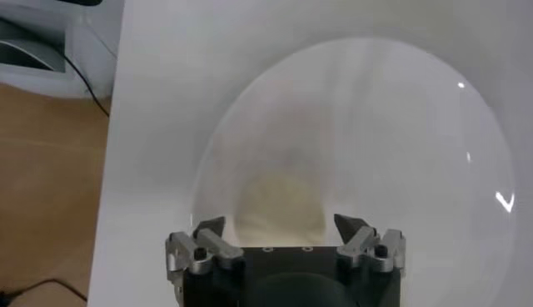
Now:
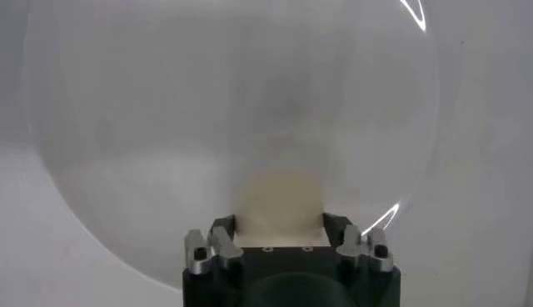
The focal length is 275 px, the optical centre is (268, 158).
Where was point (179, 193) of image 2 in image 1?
hidden
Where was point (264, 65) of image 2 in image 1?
[365, 184]
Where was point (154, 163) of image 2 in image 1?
hidden
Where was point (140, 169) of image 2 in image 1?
hidden
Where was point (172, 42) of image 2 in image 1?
[297, 163]
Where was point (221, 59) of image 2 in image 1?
[332, 178]
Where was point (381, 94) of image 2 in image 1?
[460, 214]
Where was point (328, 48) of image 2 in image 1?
[418, 173]
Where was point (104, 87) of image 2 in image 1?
[242, 197]
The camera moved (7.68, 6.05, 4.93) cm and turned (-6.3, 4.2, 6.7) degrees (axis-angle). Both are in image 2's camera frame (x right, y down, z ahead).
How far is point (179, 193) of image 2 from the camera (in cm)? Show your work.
Same point in image 1: hidden, so can't triangulate
Depth by eye ~ 21.6 cm
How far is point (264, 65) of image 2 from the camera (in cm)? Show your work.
Same point in image 1: (365, 184)
Lens distortion: small
With the camera's turn undone = (365, 184) rotated by (6.3, -4.2, -6.7) degrees = (343, 143)
Shift in x = 343 - 264 = 79 px
Pixels from centre = 343 - 268 = 75 px
Depth = (focal length * move right - pixels from centre * move ahead) / shift = (275 * 7.68 - 75 * 4.93) / 79 = (2112 - 369.75) / 79 = 1742.25 / 79 = 22.1 cm
